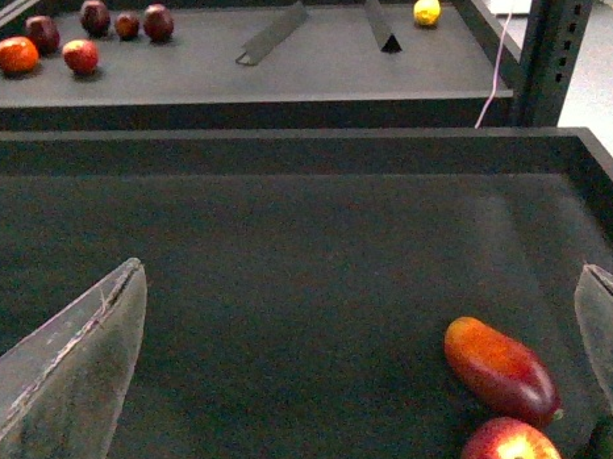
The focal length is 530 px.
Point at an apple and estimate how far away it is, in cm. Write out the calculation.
Location: (508, 450)
Endpoints: (466, 445), (553, 445)
Apparent span = 553 - 466 = 87 px
Actual span ~ 6.5 cm
Distance = focal length * actual span / apparent span = 530 * 6.5 / 87 = 39.6 cm
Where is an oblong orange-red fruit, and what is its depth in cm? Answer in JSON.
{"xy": [503, 370], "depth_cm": 47.3}
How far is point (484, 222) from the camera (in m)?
0.73
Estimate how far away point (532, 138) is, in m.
0.79
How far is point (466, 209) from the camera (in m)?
0.75
